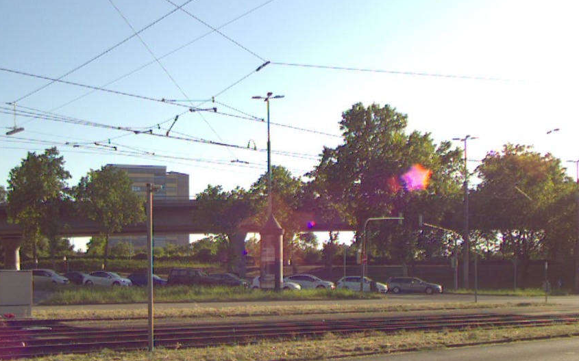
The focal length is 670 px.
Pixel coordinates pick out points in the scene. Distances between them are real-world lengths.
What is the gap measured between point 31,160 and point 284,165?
29.5 m

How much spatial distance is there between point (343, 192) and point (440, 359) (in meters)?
54.1

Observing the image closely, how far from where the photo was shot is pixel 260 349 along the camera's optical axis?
12.4m

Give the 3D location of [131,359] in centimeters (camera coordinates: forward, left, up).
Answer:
(1042, 252, -277)

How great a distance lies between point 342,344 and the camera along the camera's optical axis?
45.9 ft

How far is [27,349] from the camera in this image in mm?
10839

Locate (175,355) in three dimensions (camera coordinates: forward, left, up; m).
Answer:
(11.08, 1.92, -2.84)

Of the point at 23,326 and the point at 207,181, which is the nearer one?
the point at 23,326

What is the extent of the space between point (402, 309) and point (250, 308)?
21.5 feet

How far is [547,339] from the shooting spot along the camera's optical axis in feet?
55.0

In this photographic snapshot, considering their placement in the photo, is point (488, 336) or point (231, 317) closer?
point (488, 336)

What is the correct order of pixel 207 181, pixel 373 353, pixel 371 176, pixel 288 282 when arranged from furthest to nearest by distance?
pixel 207 181
pixel 371 176
pixel 288 282
pixel 373 353

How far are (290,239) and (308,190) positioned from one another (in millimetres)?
9016

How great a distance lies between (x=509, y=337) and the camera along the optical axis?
17381 millimetres

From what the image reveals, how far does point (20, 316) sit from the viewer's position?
66.3ft

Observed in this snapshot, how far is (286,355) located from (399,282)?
50.2 meters

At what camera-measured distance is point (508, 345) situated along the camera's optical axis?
49.9ft

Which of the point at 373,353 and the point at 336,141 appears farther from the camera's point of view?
the point at 336,141

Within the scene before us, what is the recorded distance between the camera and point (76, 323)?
19.0 meters

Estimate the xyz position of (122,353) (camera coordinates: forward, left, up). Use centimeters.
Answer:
(1074, 275, -275)

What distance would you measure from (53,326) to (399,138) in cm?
5342

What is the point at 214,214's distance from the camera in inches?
2873

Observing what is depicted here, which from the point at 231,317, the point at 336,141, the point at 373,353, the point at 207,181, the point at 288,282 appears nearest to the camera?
the point at 373,353
